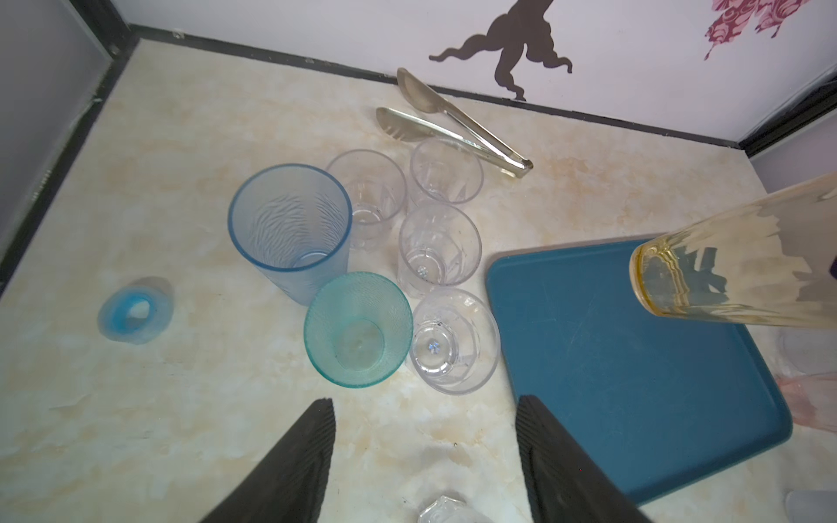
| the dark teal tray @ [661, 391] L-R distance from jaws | 11.7 inches right |
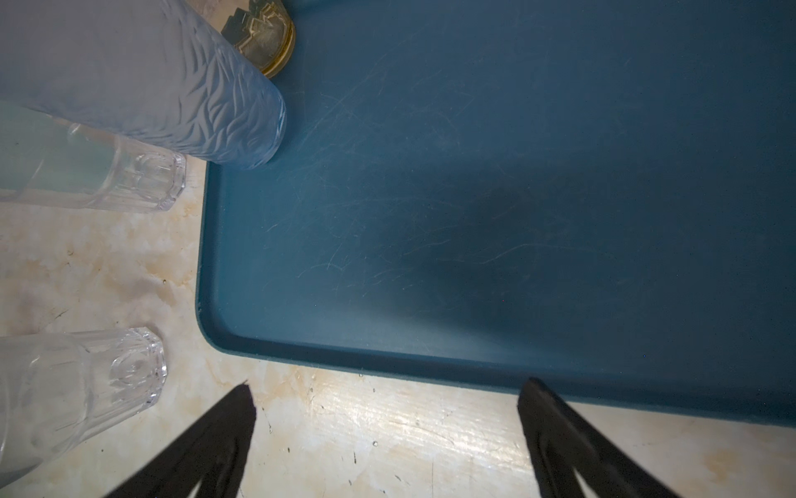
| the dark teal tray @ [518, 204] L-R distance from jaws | 3.1 inches right |
